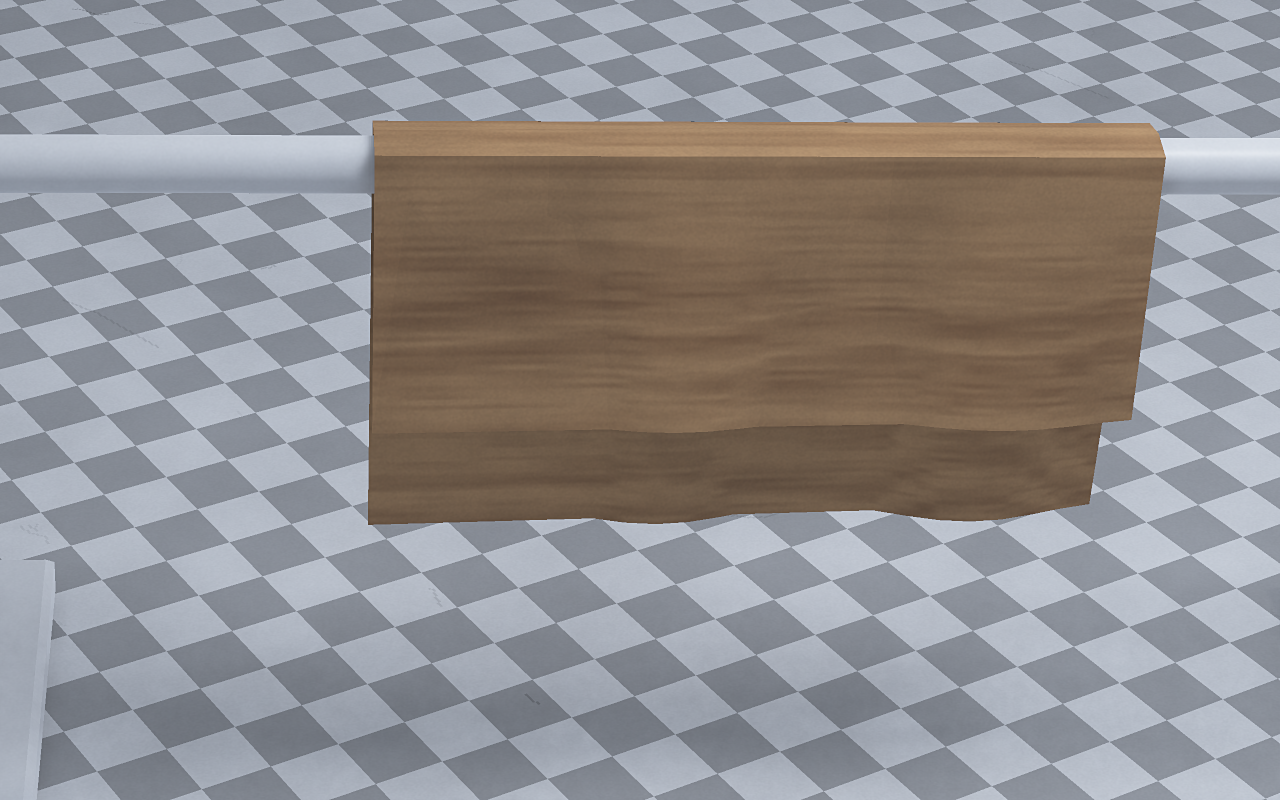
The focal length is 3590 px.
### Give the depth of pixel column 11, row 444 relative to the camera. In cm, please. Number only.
97.2

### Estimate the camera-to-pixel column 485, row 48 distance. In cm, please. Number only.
120.1

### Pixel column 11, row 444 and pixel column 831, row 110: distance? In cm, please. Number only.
32.5

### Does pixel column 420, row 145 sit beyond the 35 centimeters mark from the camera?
Yes.

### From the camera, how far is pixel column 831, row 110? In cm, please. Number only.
117.3

